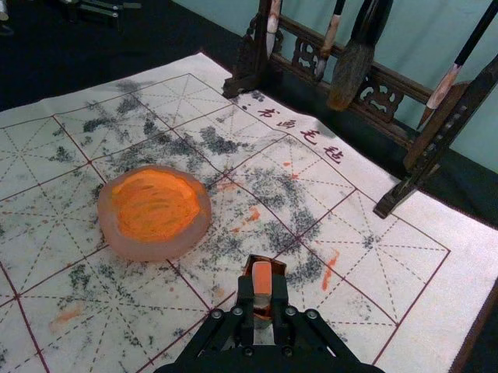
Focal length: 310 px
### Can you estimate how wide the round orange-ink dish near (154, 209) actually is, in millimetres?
92 mm wide.

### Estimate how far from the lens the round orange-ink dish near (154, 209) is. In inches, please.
10.4 in.

